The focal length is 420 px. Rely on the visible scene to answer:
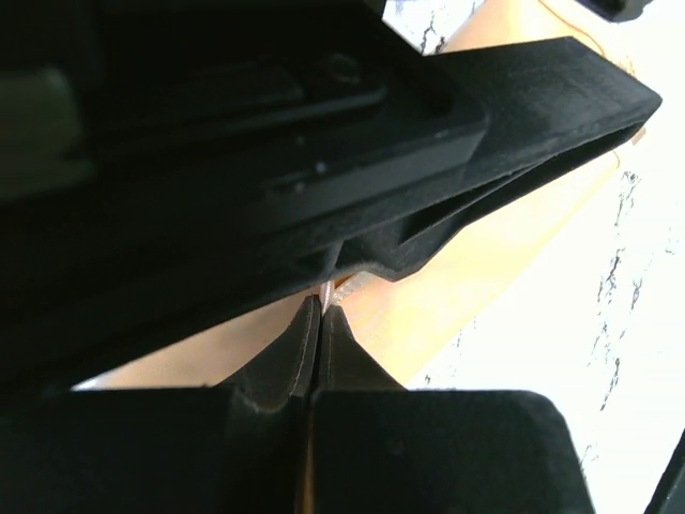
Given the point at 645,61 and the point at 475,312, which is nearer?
the point at 475,312

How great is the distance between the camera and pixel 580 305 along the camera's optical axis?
0.205 metres

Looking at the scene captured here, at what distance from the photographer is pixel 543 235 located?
0.158m

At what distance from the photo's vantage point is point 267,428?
4.5 centimetres

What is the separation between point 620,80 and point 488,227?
0.079m

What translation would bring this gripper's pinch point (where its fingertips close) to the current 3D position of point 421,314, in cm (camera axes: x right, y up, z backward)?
(3.5, -0.1, -0.8)

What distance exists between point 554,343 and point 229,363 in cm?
15.4

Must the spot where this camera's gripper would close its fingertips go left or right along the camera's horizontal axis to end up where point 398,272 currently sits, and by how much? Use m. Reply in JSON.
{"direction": "right", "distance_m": 0.021}

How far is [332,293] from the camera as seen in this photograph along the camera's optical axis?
14.4 cm

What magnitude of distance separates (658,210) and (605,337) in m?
0.069

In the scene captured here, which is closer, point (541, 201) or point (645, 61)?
point (541, 201)

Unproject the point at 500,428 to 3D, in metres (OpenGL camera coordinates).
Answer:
(0.012, -0.012, -0.031)

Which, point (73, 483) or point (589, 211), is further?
point (589, 211)

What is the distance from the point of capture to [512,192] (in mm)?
98

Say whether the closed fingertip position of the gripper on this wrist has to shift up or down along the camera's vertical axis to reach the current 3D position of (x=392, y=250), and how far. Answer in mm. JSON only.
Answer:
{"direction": "up", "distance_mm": 22}

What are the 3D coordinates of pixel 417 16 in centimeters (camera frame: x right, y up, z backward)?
(2.8, 9.4, -15.9)

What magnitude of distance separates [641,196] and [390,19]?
5.82 inches

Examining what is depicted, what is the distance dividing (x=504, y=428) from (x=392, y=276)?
0.274ft

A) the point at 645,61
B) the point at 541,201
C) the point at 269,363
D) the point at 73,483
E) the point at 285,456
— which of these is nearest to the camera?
the point at 73,483

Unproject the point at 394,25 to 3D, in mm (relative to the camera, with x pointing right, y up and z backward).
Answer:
(19, 90, -158)

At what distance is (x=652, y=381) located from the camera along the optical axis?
0.228m

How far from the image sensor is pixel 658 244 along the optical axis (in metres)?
0.211

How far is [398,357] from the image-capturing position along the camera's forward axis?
160mm

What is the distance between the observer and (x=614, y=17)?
0.062 metres

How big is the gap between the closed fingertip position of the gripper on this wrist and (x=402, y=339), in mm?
32

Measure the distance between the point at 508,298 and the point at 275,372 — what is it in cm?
14.0

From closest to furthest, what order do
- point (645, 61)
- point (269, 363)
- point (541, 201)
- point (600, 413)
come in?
point (269, 363) < point (541, 201) < point (645, 61) < point (600, 413)
